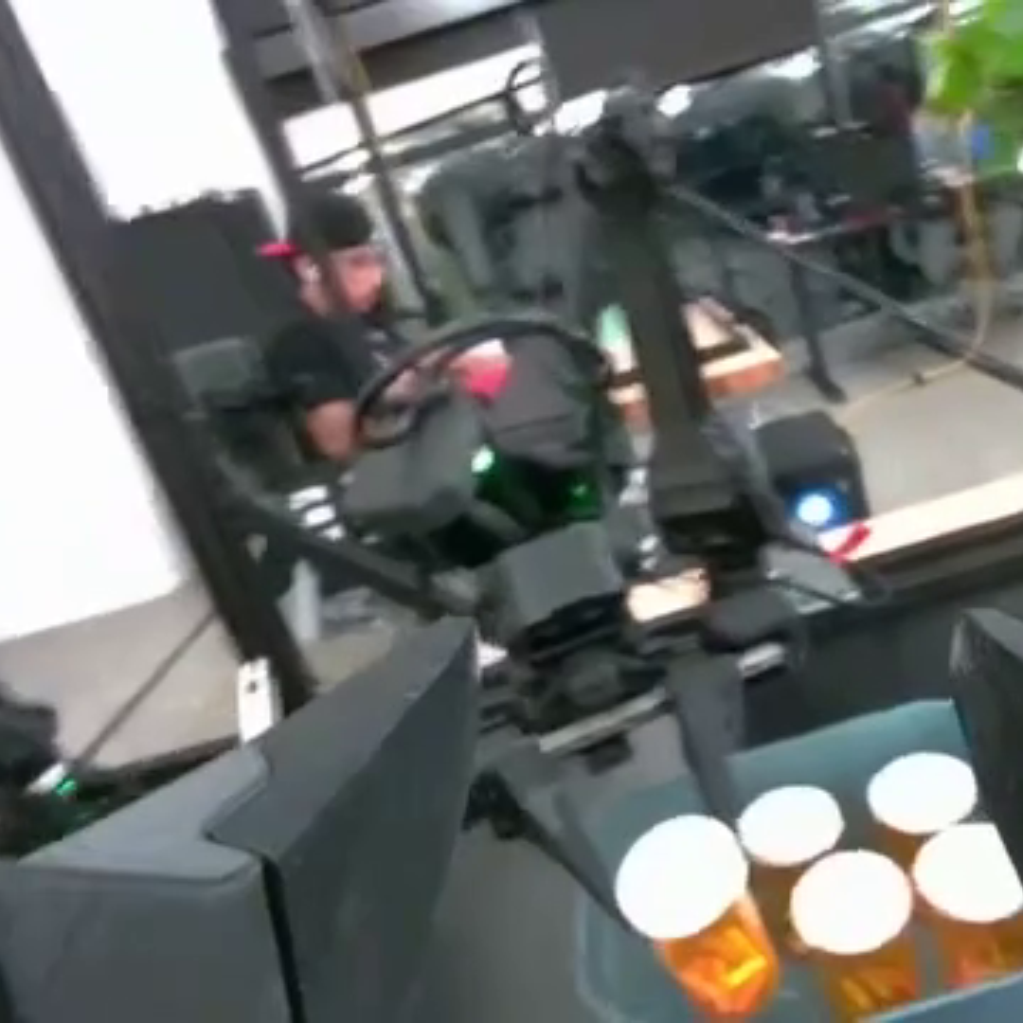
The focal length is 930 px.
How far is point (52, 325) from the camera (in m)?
3.465
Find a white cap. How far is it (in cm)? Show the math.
Location: (853, 893)
Edges: (791, 902), (910, 902)
Size in pixels = 910 - 791 = 119 px
Actual size ≈ 4.8 cm
Depth = focal length × actual size / size in pixels = 930 × 4.8 / 119 = 37.5 cm
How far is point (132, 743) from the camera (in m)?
2.837
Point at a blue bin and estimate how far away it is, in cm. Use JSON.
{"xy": [834, 757], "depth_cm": 45.2}
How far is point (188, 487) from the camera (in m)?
0.647
